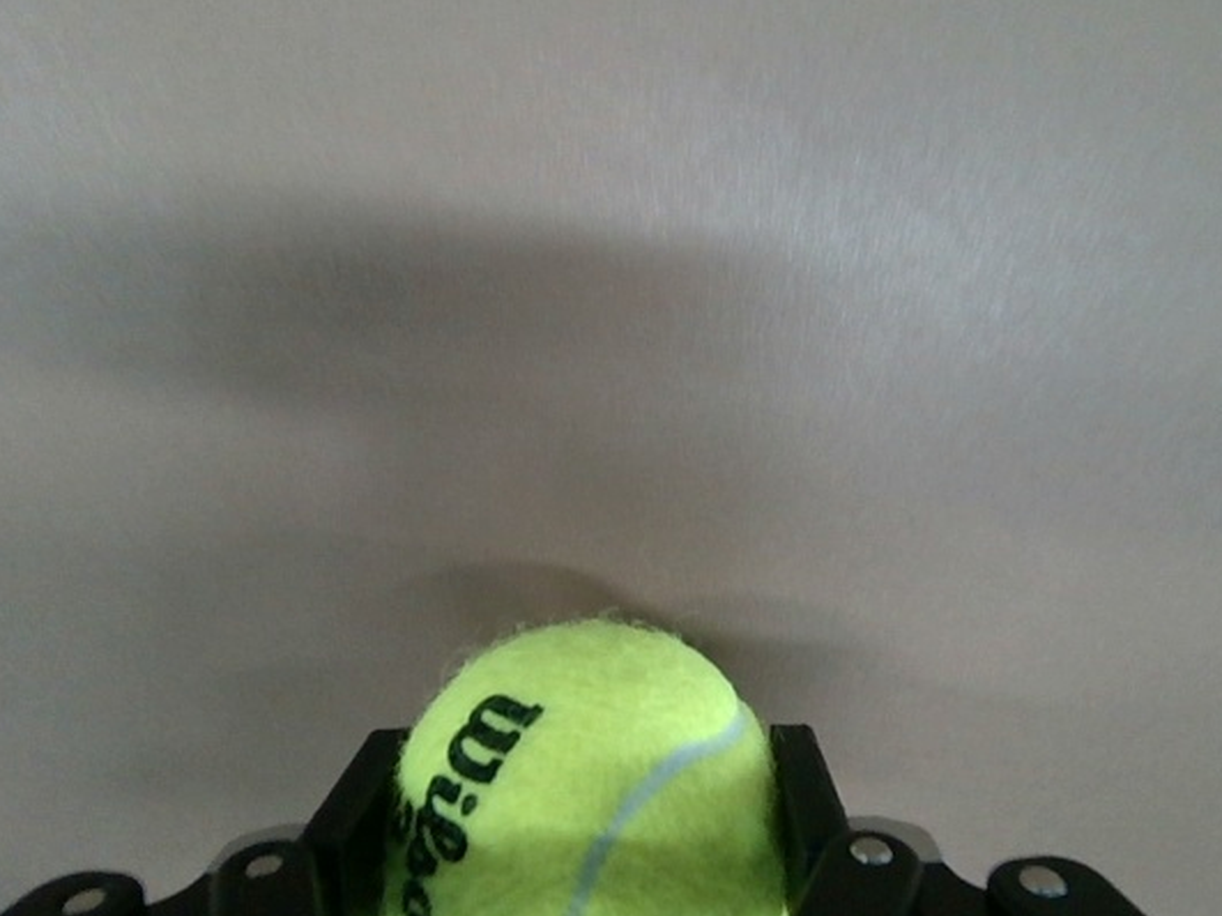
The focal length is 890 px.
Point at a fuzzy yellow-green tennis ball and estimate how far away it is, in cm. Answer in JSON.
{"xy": [585, 845], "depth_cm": 11.3}
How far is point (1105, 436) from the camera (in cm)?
16.3
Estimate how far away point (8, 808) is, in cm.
18.0
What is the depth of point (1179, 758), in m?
0.18
